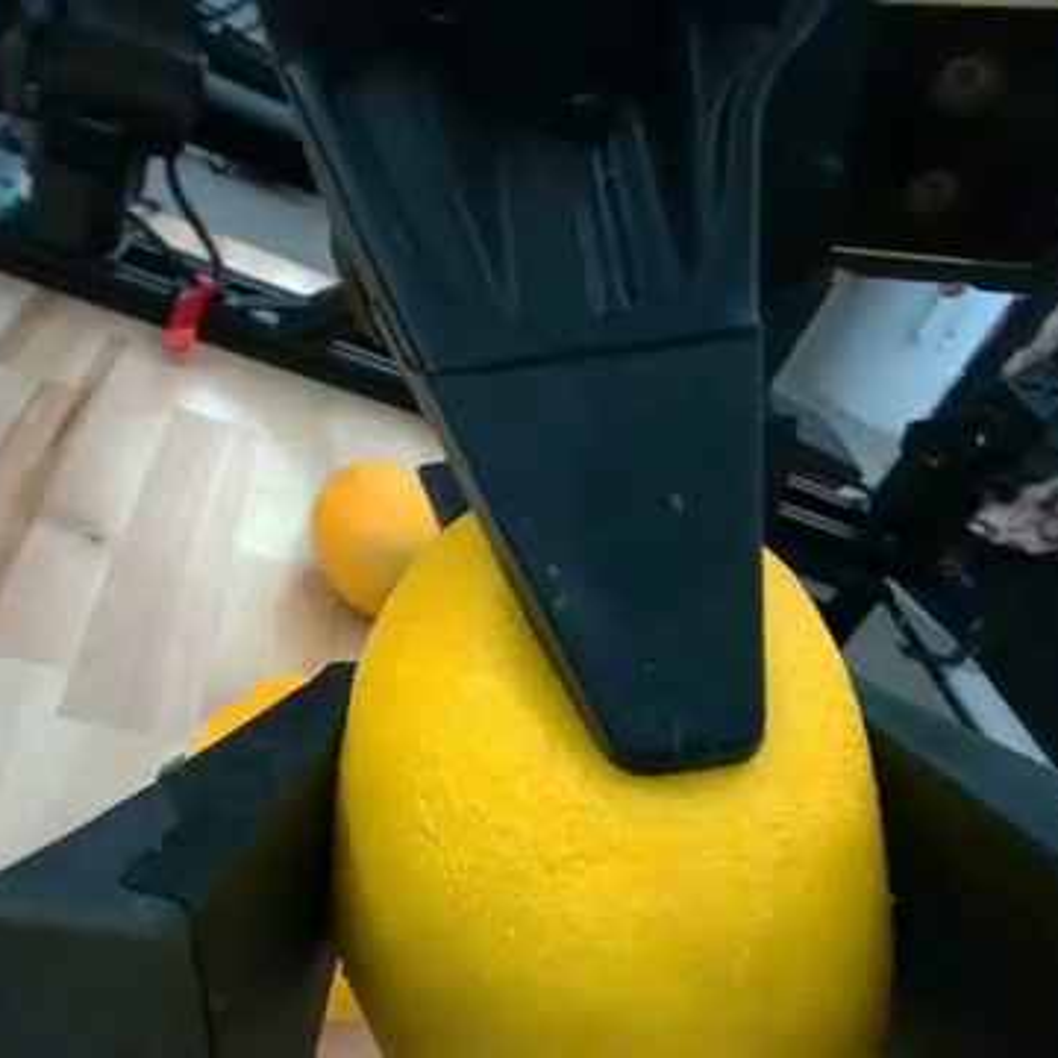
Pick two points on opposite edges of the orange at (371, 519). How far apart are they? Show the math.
Real size ≈ 5.8 cm
Edge pixels: (326, 579), (410, 470)
Apparent size = √((410 − 326)² + (579 − 470)²) = 138 px
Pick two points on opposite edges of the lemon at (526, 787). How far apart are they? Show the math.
Real size ≈ 4.5 cm
Edge pixels: (339, 787), (874, 787)
Apparent size = 874 − 339 = 535 px
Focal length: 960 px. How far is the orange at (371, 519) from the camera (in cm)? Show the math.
Depth = focal length × real size ÷ apparent size = 960 × 5.8 ÷ 138 = 40.3 cm
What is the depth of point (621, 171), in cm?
8.3
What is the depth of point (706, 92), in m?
0.082
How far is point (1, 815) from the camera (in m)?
0.266
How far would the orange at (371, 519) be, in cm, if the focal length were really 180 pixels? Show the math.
Depth = focal length × real size ÷ apparent size = 180 × 5.8 ÷ 138 = 7.6 cm
